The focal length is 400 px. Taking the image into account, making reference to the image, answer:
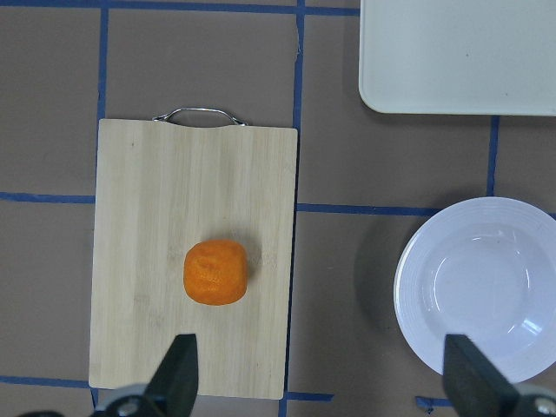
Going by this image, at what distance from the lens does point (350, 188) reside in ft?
1.632

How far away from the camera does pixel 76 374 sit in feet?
1.690

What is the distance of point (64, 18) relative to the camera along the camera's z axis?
49.4cm

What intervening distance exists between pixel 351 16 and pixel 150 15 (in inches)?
9.65

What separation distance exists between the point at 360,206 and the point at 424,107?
14.3 centimetres

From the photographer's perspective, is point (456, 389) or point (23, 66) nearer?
point (456, 389)

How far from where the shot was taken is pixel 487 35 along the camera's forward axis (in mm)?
484

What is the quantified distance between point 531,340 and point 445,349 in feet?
1.394

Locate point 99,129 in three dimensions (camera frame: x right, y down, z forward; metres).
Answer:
(-0.224, -0.097, 0.495)

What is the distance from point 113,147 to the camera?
0.494 metres

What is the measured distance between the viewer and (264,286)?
1.626 ft

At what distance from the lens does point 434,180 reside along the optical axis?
496 mm

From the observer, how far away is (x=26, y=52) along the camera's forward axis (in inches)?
19.58

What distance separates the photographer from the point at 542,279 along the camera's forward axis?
0.481 meters

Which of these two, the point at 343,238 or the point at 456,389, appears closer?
the point at 456,389

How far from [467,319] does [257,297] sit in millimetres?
261

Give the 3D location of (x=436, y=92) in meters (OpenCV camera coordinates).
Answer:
(0.188, -0.140, 0.488)

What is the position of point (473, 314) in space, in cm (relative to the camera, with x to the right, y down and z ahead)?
(23.6, 13.1, 49.5)

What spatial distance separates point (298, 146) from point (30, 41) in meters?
0.357

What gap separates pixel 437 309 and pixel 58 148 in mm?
510
